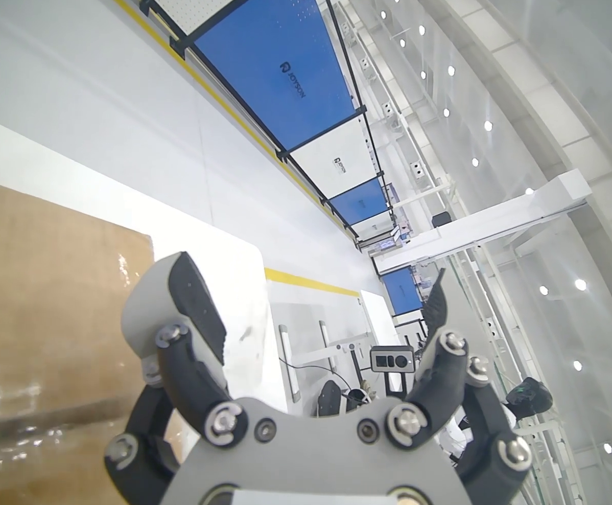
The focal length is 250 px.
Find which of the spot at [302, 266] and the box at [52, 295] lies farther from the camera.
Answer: The spot at [302, 266], by depth.
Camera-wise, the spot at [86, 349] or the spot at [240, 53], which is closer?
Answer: It's the spot at [86, 349].
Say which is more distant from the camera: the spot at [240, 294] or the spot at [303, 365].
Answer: The spot at [303, 365] is further away.
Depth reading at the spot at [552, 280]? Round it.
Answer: Close to 4.5 meters.
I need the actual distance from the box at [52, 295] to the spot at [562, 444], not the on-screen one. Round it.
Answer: Estimated: 8.0 meters.
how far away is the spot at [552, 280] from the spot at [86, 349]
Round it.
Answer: Straight line: 6.8 meters.
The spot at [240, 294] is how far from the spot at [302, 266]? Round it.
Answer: It's about 2.0 meters.
